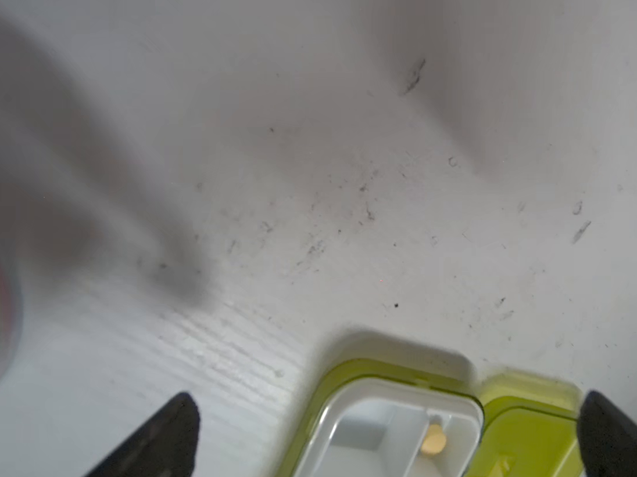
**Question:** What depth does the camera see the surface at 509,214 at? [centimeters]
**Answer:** 13.8 centimeters

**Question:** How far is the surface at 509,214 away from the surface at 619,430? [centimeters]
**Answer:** 7.8 centimeters

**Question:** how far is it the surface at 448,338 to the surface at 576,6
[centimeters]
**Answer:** 12.3 centimeters

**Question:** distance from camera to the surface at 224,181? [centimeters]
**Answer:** 11.5 centimeters

